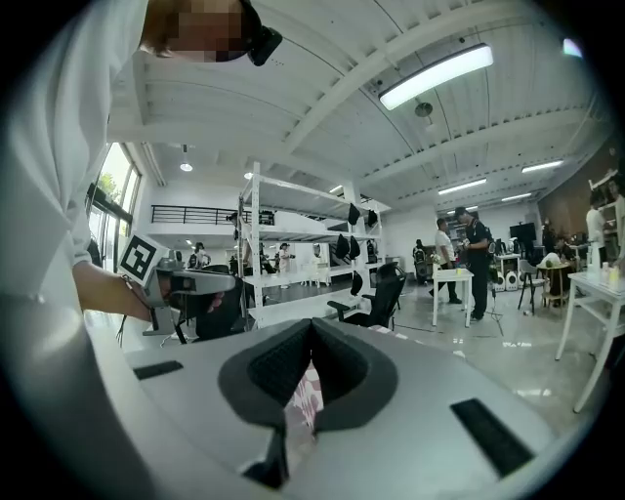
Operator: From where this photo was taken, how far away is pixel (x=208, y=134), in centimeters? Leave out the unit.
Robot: 129
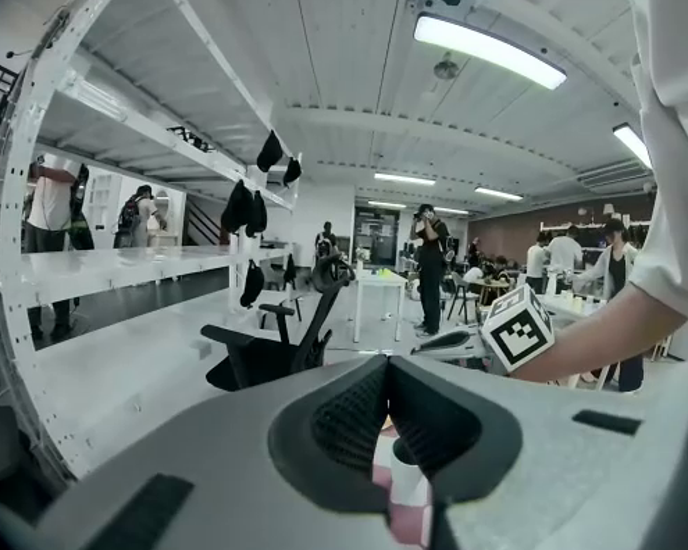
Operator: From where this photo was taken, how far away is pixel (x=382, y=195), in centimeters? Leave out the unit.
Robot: 453
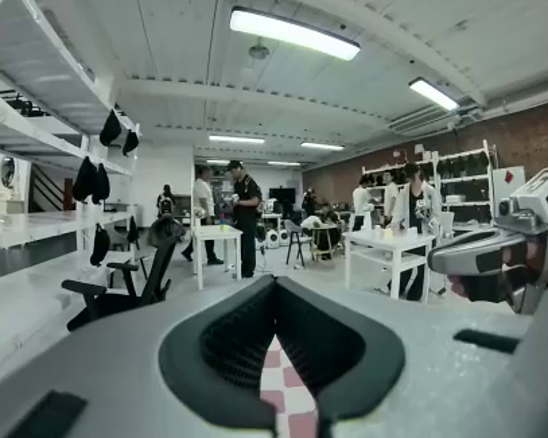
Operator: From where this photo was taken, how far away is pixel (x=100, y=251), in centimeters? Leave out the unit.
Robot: 114
